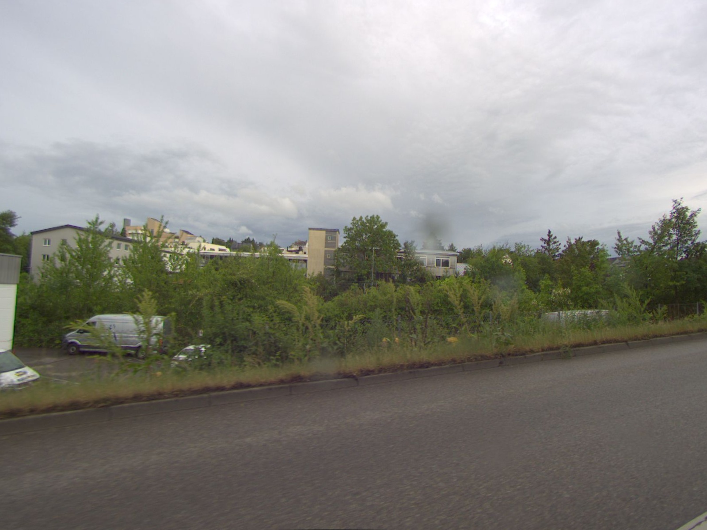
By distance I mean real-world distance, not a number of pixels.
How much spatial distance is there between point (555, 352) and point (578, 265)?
22.5m

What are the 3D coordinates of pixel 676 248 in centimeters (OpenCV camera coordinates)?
(2006, -99, 2792)

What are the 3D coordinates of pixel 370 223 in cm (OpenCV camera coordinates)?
(260, -644, 7057)

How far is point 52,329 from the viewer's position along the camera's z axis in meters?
29.5

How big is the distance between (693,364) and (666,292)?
81.1 feet

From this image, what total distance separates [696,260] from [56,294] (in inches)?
1635

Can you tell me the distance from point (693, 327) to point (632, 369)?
6.47 meters

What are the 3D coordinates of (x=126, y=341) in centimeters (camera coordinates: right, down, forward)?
(-338, 109, 634)

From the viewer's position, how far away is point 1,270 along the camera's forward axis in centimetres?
2068

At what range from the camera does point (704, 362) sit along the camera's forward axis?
25.6ft

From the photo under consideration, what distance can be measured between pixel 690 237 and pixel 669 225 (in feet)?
4.33

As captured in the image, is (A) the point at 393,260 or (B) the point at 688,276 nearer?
(B) the point at 688,276

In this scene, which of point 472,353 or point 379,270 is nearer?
point 472,353

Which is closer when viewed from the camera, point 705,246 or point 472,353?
point 472,353

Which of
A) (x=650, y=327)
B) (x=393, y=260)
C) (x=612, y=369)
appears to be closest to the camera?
(x=612, y=369)

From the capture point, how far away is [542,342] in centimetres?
842

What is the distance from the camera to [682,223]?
26958 millimetres

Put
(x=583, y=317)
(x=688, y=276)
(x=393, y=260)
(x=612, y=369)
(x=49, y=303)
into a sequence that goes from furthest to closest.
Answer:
(x=393, y=260), (x=49, y=303), (x=688, y=276), (x=583, y=317), (x=612, y=369)

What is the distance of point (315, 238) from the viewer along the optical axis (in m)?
74.3

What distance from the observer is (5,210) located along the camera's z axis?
237ft

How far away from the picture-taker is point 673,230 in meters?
28.0

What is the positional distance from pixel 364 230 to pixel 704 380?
64.1 metres

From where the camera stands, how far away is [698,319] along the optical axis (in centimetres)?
1224
